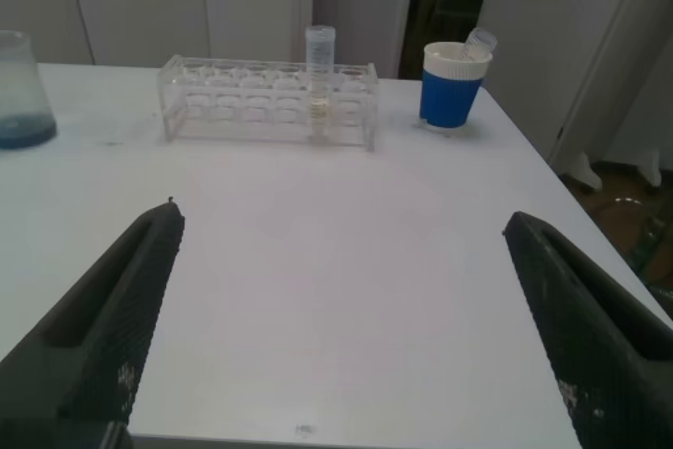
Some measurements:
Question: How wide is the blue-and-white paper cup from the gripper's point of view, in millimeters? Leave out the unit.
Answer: 62

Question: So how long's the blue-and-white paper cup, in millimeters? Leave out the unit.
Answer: 101

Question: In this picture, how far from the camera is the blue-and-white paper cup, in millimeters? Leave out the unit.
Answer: 478

